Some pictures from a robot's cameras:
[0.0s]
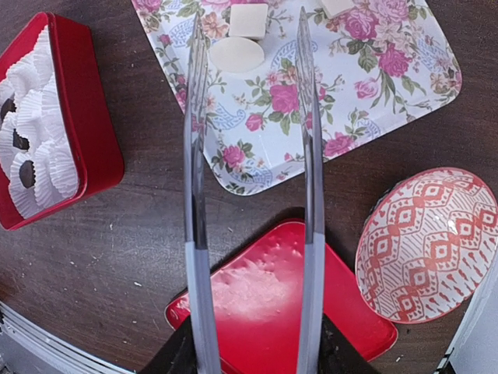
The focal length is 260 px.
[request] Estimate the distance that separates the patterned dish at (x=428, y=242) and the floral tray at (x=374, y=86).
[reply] That's roughly 13.5 cm.
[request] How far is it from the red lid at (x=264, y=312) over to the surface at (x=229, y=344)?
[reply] Approximately 6.5 cm.
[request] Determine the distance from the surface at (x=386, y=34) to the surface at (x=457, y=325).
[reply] About 31.0 cm apart.
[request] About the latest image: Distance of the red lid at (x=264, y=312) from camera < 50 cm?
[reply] yes
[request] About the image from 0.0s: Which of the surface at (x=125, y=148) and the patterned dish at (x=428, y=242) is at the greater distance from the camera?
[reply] The farther one is the surface at (x=125, y=148).
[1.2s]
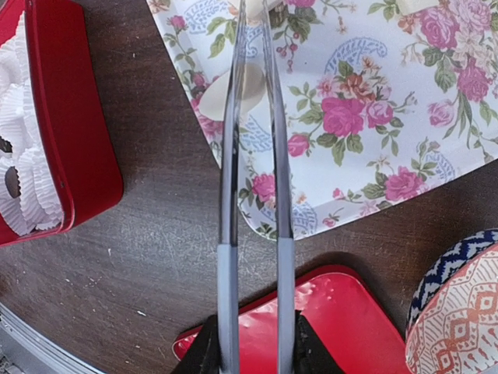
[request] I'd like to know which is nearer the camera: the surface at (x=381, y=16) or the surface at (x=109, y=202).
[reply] The surface at (x=381, y=16).
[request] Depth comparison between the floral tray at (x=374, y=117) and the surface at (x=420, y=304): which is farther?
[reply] My answer is the floral tray at (x=374, y=117).
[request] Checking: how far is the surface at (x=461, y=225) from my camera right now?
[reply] 14.0 cm from the camera.
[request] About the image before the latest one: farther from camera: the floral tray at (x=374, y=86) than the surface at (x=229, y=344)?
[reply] no
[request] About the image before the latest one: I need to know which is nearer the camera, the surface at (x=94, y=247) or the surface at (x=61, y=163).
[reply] The surface at (x=61, y=163) is the nearer one.
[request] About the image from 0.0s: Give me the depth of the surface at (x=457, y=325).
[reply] The camera is 20.7 cm from the surface at (x=457, y=325).
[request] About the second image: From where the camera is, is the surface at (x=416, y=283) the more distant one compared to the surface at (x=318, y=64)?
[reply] yes
